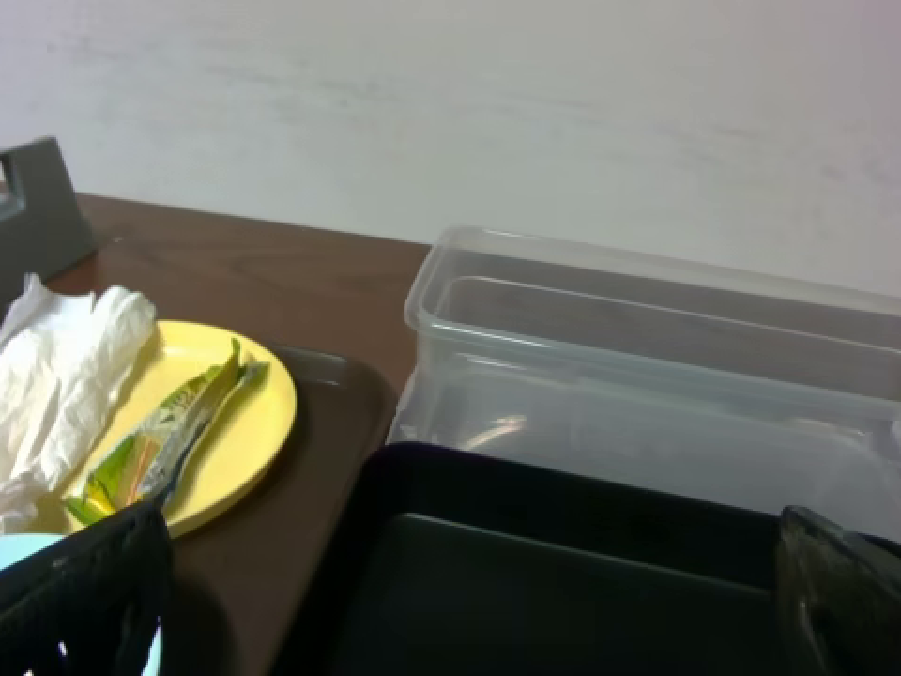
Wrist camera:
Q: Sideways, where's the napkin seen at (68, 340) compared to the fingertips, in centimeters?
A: 23 left
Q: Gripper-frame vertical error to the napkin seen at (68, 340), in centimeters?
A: 8 down
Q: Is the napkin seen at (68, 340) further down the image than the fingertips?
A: no
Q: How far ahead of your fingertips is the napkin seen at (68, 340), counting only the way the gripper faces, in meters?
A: 0.24
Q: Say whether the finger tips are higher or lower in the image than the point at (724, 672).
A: higher
